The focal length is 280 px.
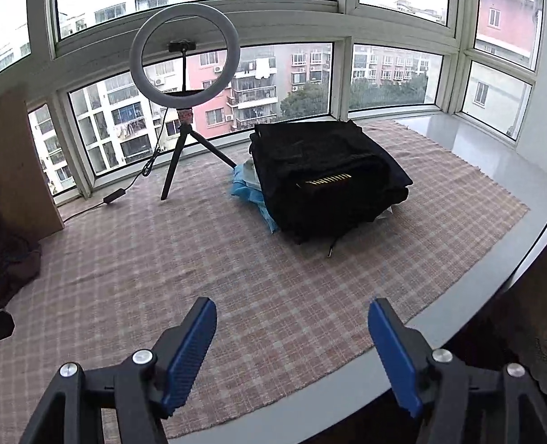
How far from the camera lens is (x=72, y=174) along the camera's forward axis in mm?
620

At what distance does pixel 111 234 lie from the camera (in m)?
0.553

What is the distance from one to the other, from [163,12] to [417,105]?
124.7cm

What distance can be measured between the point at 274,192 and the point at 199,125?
1.517 feet

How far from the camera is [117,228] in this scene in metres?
0.567

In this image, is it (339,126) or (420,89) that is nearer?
(339,126)

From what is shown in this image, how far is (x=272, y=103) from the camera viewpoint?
87.9 cm

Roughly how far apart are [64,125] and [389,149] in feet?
3.160

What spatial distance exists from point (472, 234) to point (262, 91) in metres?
0.744

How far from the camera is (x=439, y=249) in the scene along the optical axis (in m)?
0.485

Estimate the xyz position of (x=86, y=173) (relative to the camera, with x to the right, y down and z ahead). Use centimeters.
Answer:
(-54.2, -14.1, 65.5)

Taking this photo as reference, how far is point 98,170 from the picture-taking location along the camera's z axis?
70.8 centimetres

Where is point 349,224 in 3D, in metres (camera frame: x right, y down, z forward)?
(0.146, 0.005, 0.520)

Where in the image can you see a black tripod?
(185, 60)

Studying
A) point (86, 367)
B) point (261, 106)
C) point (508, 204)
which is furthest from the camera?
point (261, 106)

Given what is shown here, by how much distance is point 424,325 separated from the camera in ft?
1.204

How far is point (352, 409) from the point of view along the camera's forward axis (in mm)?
286

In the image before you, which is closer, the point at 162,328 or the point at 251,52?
the point at 162,328
